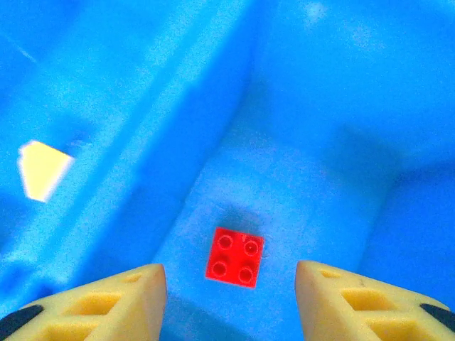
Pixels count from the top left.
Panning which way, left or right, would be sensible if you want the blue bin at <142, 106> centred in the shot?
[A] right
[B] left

[B] left

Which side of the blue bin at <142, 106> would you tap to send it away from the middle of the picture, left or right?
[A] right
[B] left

[A] right

